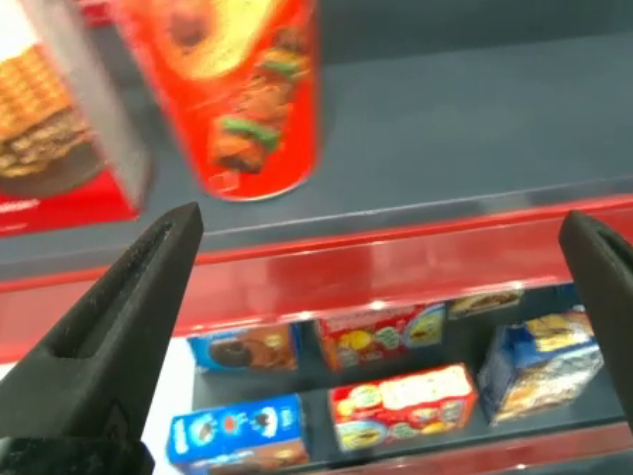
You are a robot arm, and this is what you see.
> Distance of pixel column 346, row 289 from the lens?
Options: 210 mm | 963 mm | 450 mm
210 mm
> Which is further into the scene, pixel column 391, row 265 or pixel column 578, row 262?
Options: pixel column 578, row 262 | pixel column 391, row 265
pixel column 391, row 265
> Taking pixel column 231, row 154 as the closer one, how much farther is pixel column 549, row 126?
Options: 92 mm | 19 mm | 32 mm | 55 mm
32 mm
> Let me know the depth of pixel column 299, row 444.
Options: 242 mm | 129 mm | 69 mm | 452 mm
452 mm
